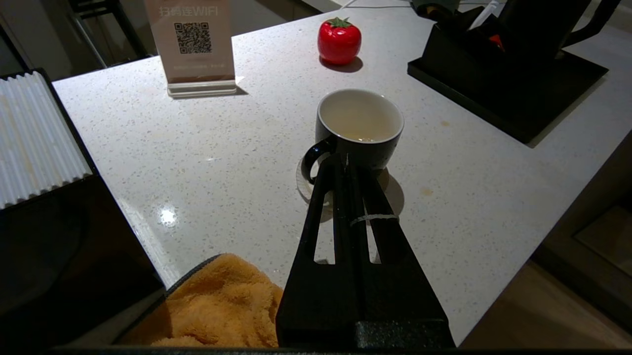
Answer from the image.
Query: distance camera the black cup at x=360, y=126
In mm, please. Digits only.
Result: 390
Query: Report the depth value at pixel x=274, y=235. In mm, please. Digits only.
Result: 345
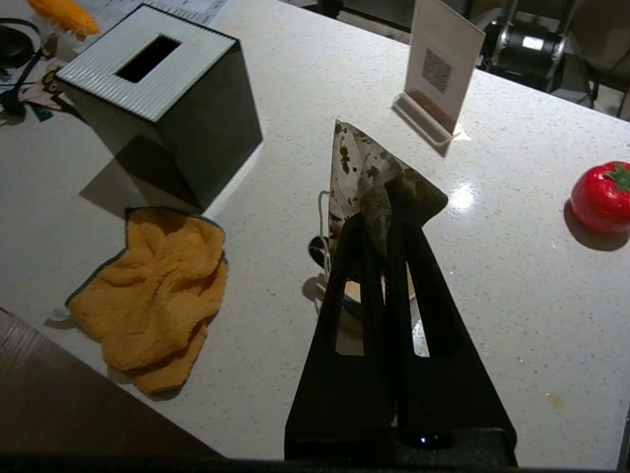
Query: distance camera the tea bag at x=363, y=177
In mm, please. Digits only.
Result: 113
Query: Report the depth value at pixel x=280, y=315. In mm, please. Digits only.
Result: 463
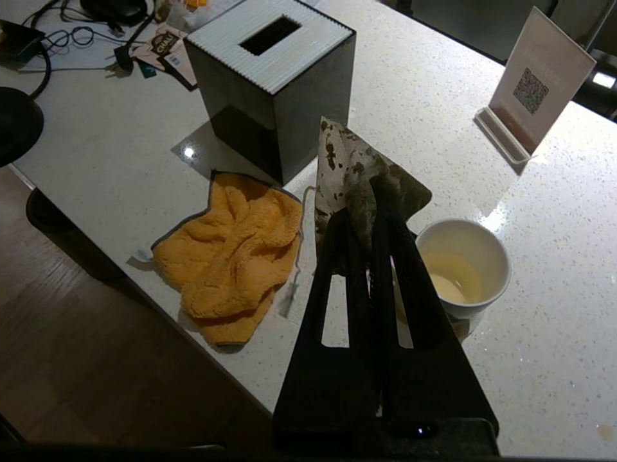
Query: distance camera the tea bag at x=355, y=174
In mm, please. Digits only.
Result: 113
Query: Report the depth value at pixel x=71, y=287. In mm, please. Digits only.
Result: 1409
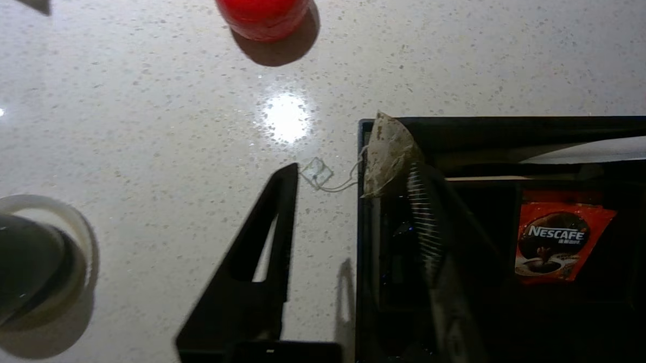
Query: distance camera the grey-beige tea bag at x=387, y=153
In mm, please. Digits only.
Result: 188
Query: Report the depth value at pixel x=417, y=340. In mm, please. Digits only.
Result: 273
